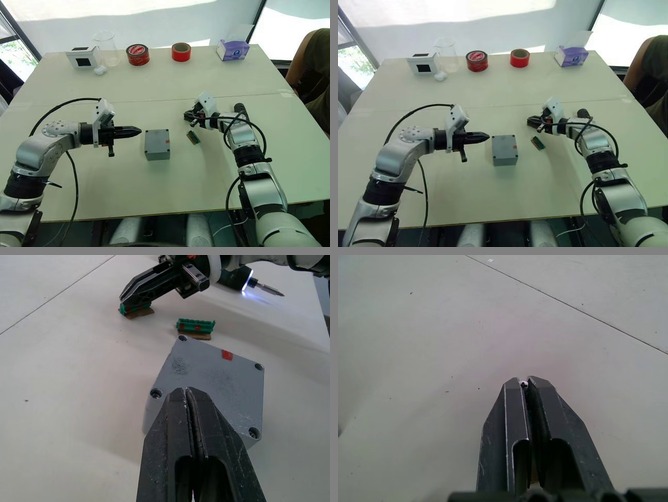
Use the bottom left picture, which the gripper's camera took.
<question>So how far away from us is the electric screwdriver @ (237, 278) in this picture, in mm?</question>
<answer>319 millimeters, roughly.</answer>
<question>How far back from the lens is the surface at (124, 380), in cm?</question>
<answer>Roughly 18.8 centimeters from the viewpoint.</answer>
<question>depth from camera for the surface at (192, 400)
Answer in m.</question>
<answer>Close to 0.078 meters.</answer>
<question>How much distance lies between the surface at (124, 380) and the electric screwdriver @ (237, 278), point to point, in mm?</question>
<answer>Around 256 millimeters, point to point.</answer>
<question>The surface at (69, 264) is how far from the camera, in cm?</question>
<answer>About 30.3 centimeters from the camera.</answer>
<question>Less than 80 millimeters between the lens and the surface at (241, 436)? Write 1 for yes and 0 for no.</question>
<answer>0</answer>
